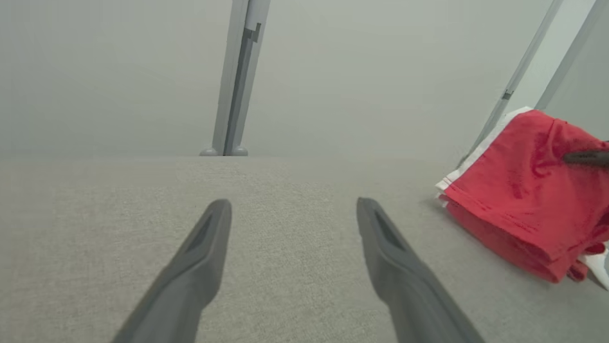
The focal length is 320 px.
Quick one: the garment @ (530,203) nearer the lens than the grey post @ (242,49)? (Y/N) Y.
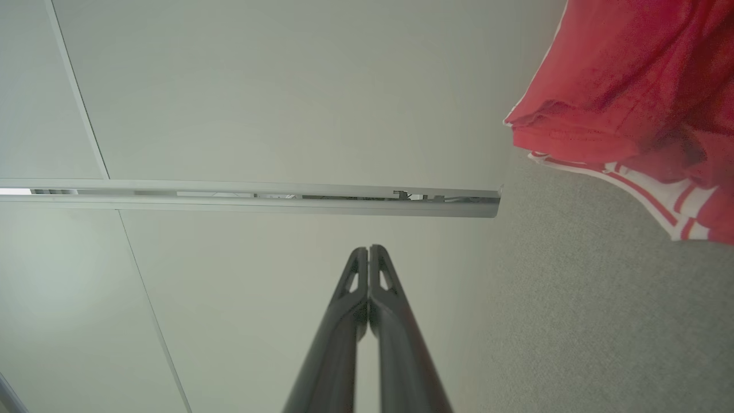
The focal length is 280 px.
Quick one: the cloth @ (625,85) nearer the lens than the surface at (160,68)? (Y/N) Y.
